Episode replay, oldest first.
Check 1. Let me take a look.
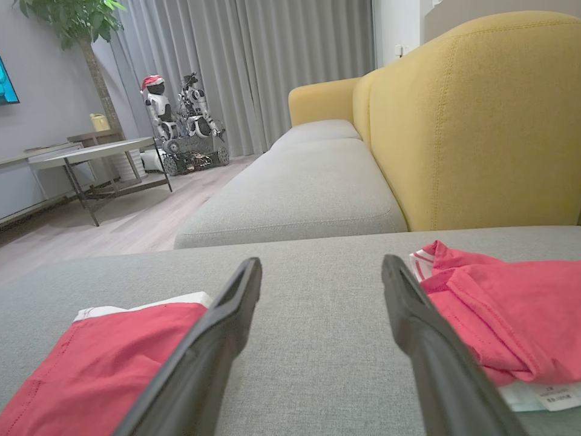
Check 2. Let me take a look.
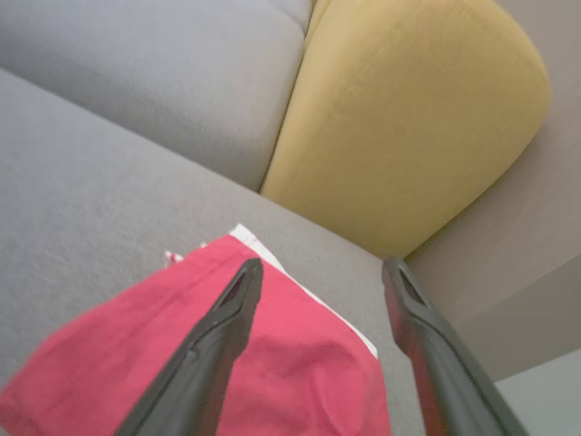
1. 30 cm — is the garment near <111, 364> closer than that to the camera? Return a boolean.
True
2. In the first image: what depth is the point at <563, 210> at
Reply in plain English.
I'd say 51.6 cm.
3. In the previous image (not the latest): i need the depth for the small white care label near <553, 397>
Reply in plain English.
Its depth is about 16.5 cm.
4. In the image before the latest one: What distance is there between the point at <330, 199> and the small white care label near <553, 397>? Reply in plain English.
About 58.0 cm.
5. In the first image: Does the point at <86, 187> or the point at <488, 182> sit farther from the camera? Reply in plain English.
The point at <86, 187> is deeper.
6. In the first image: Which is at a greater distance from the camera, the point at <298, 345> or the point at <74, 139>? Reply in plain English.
The point at <74, 139> is the farther one.
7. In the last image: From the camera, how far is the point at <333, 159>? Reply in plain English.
Around 45.5 cm.
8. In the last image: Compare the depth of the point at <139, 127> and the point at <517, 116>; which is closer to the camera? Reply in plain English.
The nearer one is the point at <517, 116>.
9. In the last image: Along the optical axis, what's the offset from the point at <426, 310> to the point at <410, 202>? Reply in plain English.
The point at <410, 202> is 41.9 cm farther back.
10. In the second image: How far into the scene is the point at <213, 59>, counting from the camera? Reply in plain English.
The camera is 55.0 cm from the point at <213, 59>.
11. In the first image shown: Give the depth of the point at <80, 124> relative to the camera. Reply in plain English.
Looks like 310.9 cm.
